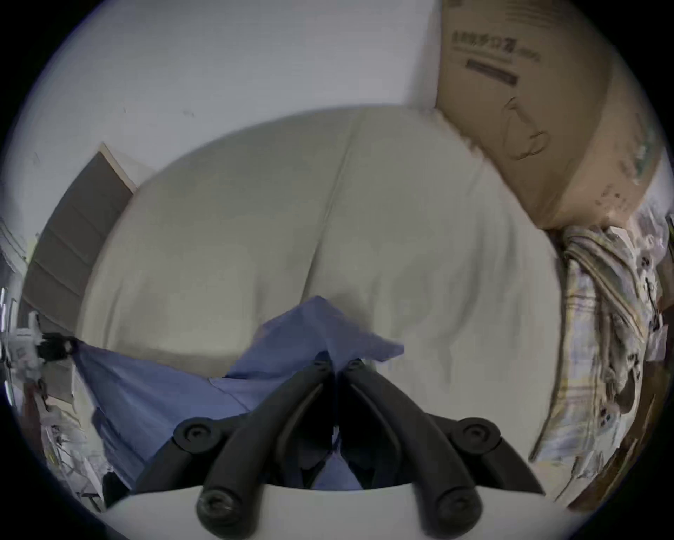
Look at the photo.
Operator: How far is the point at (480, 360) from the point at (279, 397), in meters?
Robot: approx. 0.214 meters
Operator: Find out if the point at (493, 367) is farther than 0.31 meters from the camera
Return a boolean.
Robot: false
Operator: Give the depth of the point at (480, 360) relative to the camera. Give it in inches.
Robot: approx. 6.6 inches
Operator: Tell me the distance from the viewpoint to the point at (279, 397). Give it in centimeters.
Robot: approx. 6.4 centimeters
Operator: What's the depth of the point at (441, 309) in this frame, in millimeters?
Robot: approx. 202 millimeters
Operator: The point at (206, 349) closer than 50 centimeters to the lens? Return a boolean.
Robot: true
